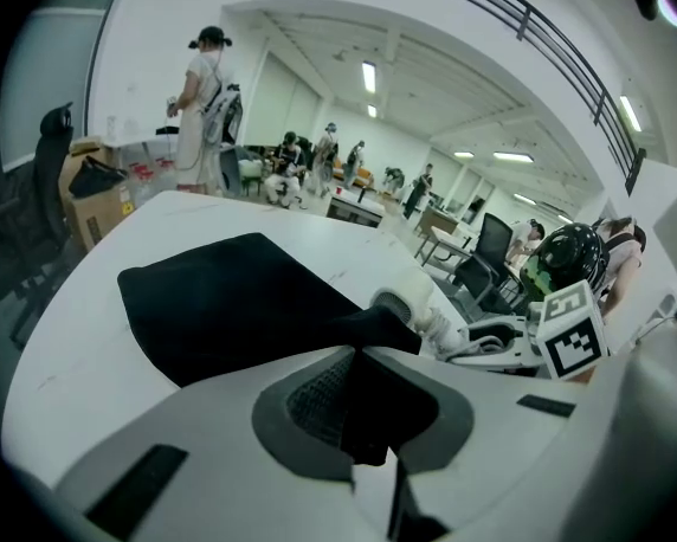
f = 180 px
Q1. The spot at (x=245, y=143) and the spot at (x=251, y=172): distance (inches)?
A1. Roughly 35.7 inches.

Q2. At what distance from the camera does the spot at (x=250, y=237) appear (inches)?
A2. Roughly 12.4 inches.

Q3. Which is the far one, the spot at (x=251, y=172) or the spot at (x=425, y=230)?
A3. The spot at (x=425, y=230).

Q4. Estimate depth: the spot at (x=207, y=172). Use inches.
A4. Roughly 44.9 inches.

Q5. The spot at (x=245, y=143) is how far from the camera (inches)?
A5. Roughly 109.1 inches.

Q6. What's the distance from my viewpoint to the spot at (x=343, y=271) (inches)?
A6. Roughly 13.3 inches.

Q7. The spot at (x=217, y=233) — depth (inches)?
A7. Roughly 11.9 inches.

